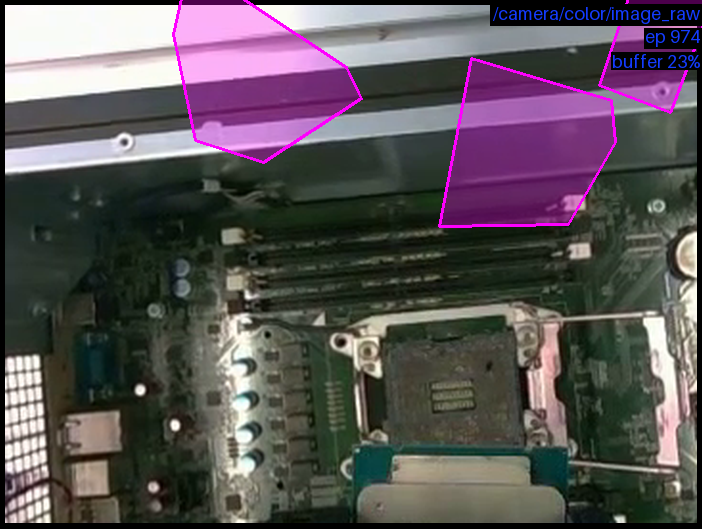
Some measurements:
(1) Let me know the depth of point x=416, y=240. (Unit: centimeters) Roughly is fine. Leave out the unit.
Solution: 34
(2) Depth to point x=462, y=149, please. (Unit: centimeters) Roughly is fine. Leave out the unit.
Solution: 27
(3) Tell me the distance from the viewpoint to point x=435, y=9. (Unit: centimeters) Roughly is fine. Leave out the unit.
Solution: 37
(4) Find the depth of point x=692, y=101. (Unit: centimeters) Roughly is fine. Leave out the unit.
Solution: 19
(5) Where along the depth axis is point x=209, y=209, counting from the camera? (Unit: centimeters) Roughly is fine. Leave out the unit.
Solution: 34
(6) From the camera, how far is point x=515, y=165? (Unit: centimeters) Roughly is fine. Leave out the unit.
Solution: 31
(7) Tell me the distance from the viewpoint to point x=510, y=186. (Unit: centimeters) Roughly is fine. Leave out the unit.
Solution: 33
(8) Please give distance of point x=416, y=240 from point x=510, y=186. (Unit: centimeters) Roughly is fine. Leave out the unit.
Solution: 5
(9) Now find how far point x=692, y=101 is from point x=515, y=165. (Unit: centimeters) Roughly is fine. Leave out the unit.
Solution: 12
